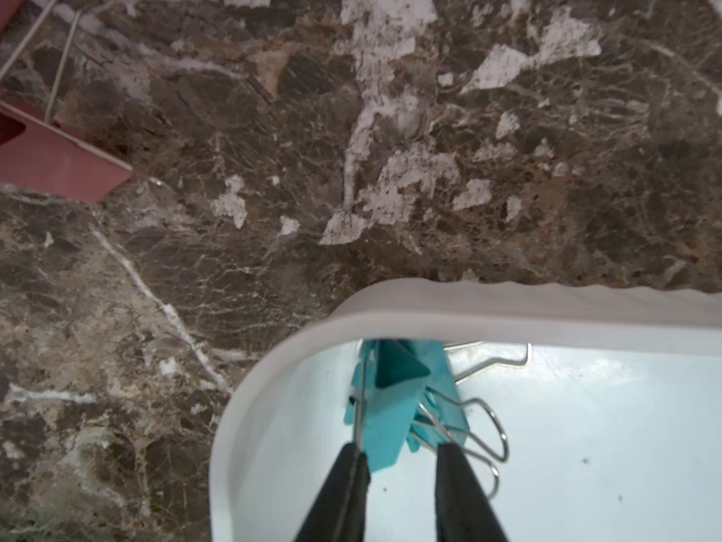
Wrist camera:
### Horizontal and vertical move so the jaws point at the pink clip at x=15, y=149?
Left: 112 mm, up: 60 mm.

### would 30 mm of forward travel leave the gripper short of the pink clip at x=15, y=149
(Y/N)
Y.

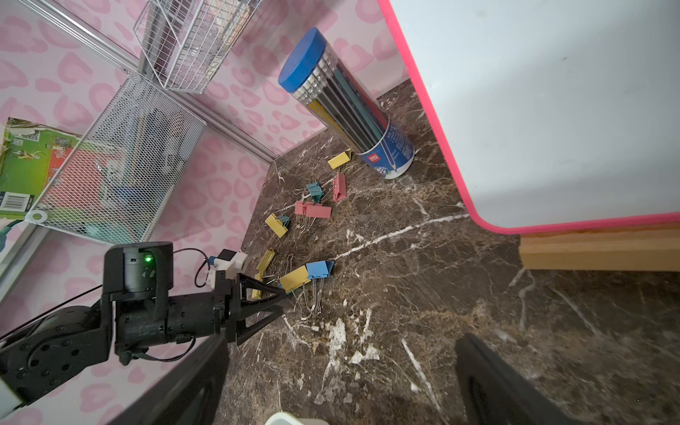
### Horizontal and vertical move so the jaws point at the blue lid at x=303, y=59?
Left: 37 mm, up: 110 mm.

### would 500 mm of forward travel leave the gripper short of the blue lid at x=303, y=59
(Y/N)
N.

